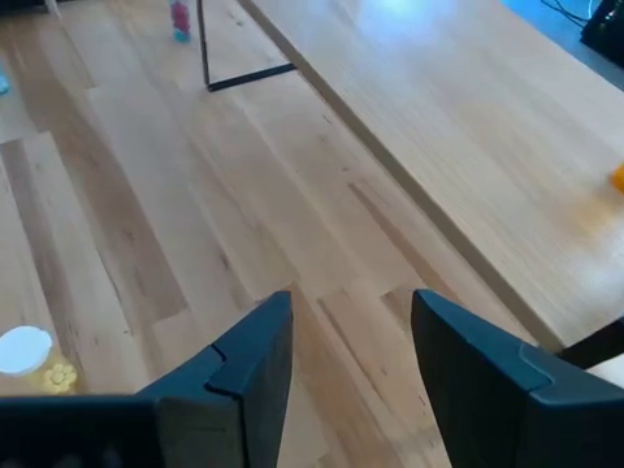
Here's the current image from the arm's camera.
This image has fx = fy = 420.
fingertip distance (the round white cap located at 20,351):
21.2 cm
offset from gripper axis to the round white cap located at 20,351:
left 17.2 cm / down 8.2 cm
